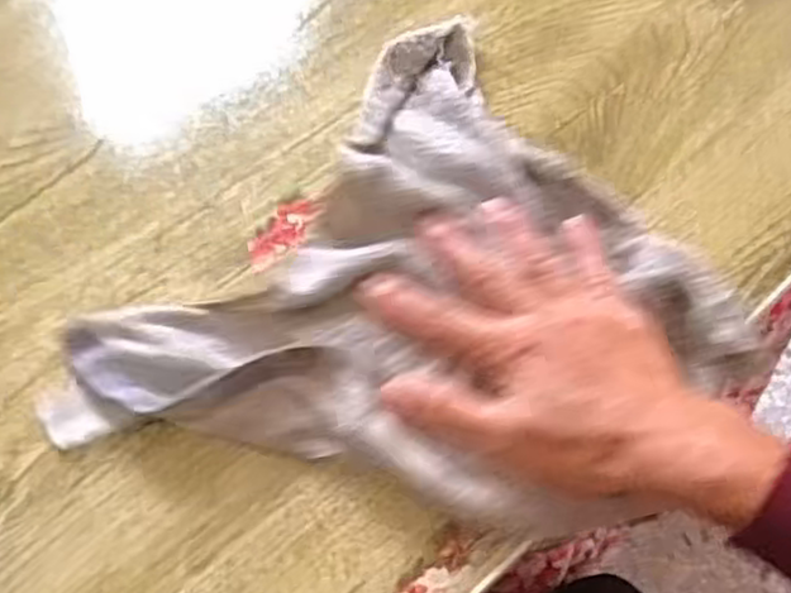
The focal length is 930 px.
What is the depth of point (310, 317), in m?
0.407
